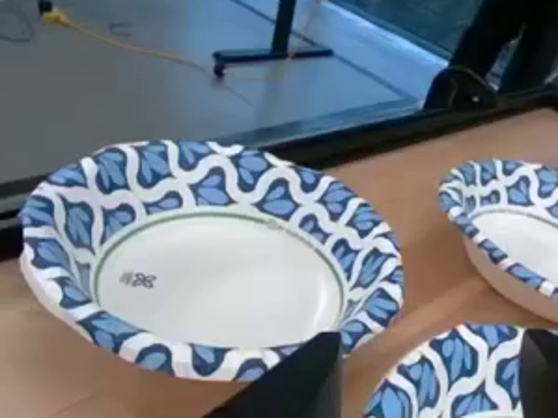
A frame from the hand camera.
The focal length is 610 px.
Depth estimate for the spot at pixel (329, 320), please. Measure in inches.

12.4

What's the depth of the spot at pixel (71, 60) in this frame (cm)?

254.8

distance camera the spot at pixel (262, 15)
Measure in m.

3.530

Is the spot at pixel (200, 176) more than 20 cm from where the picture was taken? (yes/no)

yes

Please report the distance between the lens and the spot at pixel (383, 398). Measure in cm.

22.8

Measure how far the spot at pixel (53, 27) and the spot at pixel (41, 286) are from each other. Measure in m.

2.786

